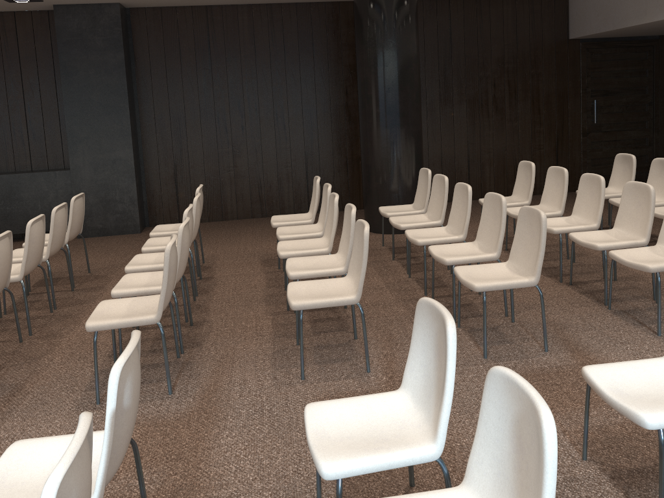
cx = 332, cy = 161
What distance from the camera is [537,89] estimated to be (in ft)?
29.6

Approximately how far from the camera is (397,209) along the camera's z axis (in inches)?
248

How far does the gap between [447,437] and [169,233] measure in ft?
12.1

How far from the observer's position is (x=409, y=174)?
23.1 feet

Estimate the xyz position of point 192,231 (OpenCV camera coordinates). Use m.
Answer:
(-1.16, 0.58, 4.70)

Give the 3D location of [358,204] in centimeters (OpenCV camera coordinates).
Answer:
(41, 67, 877)

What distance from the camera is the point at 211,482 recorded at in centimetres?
258

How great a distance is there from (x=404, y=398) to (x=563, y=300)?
2.74 meters

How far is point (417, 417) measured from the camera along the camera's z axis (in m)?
2.18

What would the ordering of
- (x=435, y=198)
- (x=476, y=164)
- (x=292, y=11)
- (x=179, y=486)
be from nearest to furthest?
(x=179, y=486) → (x=435, y=198) → (x=292, y=11) → (x=476, y=164)

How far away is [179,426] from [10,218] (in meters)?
5.88

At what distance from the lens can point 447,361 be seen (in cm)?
199

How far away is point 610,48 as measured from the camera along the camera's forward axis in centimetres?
915

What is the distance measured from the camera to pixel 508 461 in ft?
5.35

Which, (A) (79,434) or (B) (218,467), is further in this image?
(B) (218,467)

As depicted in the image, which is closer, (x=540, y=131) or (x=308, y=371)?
(x=308, y=371)

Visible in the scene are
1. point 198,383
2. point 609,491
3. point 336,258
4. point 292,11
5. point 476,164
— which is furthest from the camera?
point 476,164

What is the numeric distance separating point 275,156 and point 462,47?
10.9 feet

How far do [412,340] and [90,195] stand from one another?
656 cm

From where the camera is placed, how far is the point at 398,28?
6821 millimetres

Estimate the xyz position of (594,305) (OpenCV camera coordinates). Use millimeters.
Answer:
(2051, 1122, 4433)

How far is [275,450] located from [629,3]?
7281 millimetres

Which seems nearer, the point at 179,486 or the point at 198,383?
the point at 179,486
